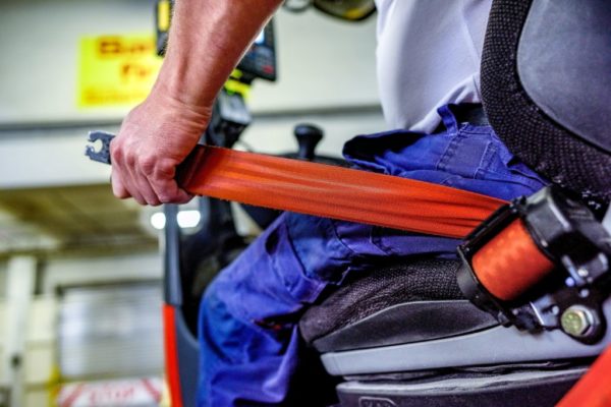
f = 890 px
Tell me the distance from the camera to the blue work trousers. I need it in cm. Just the number. 110.5
To pick up the control lever, how wide is it across? I need it in cm. Just the number. 4.3
Could you figure out which of the control lever and the black seat cushion is farther away? control lever
How much distance separates the camera from the seat belt webbing located at (x=334, y=191)? I need it in cm. Just the number. 105.1
